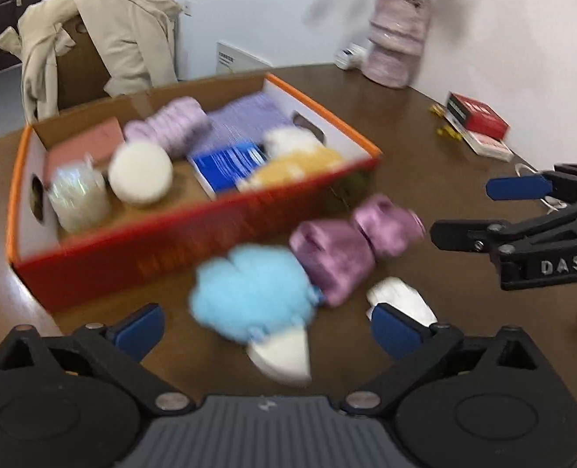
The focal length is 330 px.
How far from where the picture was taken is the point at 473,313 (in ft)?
0.904

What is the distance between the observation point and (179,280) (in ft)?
0.840

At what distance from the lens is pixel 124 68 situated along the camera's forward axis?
816mm

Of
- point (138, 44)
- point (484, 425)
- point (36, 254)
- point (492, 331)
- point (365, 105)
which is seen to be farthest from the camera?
point (138, 44)

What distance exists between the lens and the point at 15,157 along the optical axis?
0.336 meters

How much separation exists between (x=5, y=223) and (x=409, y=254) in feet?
1.432

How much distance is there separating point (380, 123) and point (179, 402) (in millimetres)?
550

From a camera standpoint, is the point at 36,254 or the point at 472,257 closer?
the point at 36,254

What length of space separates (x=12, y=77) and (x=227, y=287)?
163.92 inches

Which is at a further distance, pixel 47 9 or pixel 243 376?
pixel 47 9

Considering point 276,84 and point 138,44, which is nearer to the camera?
point 276,84

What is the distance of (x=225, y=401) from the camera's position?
0.200 ft

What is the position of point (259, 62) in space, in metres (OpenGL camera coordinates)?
(-0.108, 0.677, -1.160)

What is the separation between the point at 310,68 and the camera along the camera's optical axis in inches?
27.14

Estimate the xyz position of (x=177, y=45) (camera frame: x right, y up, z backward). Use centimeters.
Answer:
(-66.8, 115.6, -168.0)

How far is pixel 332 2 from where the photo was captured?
789 millimetres

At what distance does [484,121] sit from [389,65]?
260 millimetres

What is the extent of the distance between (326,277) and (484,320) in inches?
6.83

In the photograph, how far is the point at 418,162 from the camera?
453 mm

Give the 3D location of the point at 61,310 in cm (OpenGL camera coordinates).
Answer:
(-17.8, -6.3, -20.8)

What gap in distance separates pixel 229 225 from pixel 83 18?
93.7cm

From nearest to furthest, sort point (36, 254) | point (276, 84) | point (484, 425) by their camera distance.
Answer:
point (484, 425) → point (36, 254) → point (276, 84)

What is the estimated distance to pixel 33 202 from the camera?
0.755 ft
